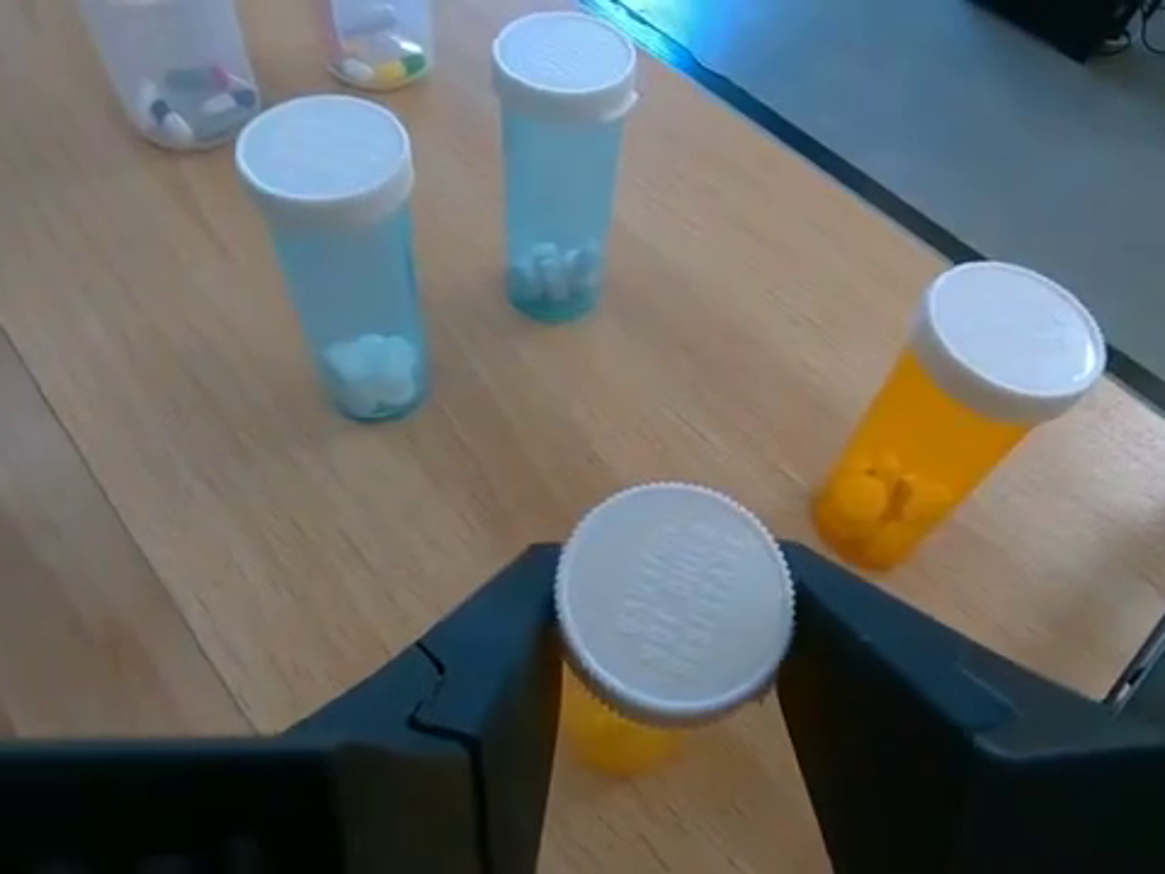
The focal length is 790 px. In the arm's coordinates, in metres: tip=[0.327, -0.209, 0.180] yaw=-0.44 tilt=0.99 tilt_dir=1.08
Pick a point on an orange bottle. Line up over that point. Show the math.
Orange bottle: pixel (663, 625)
Where the gripper would land: (676, 570)
Gap right in the picture ≈ -0.005 m
Gap up in the picture ≈ -0.017 m
Picture right, in the arm's axes = (cos(yaw), sin(yaw)) = (cos(-0.44), sin(-0.44)) = (0.905, -0.426)
Picture up, in the arm's axes = (-sin(yaw), cos(yaw)) = (0.426, 0.905)
Move = gap right × picture right + gap up × picture up = -0.005 × (0.905, -0.426) + (-0.017) × (0.426, 0.905) = (-0.012, -0.013) m
Goal = tip + move = (0.327, -0.209) + (-0.012, -0.013) = (0.315, -0.222) m
Length of the move = √((-0.012)² + (-0.013)²) = 0.018 m
Lined up to begin with (within 0.02 m)? 0.018 < 0.02, so yes
